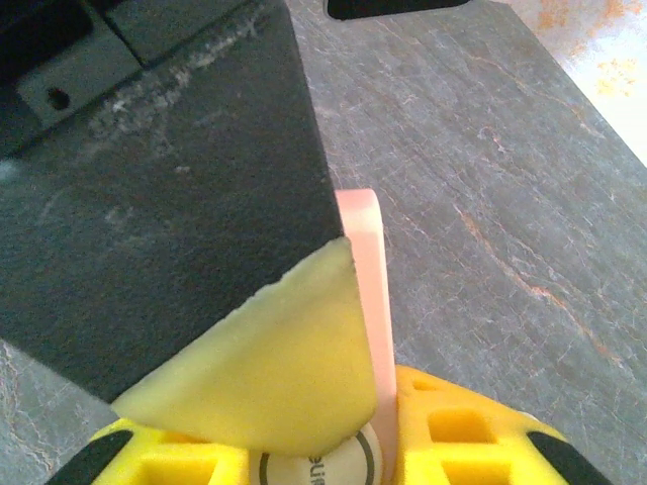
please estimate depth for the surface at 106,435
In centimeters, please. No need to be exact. 6 centimeters
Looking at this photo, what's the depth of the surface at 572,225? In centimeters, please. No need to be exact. 38 centimeters
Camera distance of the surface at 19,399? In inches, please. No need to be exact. 7 inches
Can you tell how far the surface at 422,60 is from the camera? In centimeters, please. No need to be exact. 46 centimeters
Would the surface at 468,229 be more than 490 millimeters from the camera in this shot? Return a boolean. False
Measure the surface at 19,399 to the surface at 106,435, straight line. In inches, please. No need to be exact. 7 inches
